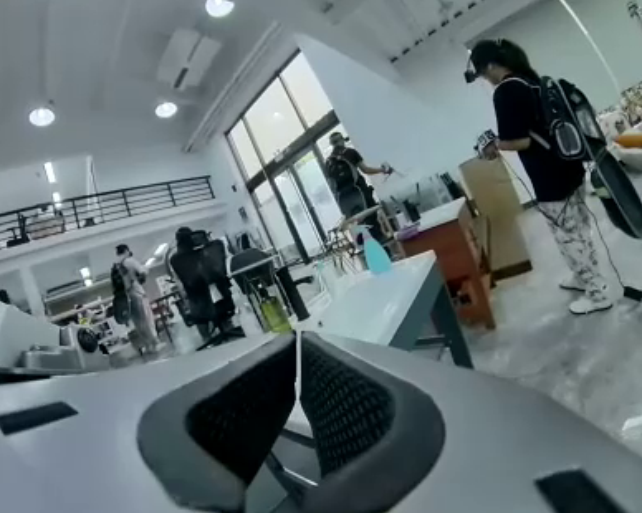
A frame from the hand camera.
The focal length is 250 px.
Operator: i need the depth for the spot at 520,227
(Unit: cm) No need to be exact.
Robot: Estimated at 238 centimeters.
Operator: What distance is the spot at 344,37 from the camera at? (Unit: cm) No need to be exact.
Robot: Somewhere near 196 centimeters.
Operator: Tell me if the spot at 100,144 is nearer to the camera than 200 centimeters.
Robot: no
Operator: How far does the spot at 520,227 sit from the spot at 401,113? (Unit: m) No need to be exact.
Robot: ~2.43 meters
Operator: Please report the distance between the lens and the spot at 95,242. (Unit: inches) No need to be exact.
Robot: It's roughly 176 inches from the lens.
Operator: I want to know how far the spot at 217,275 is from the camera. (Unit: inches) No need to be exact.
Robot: The depth is 85 inches.
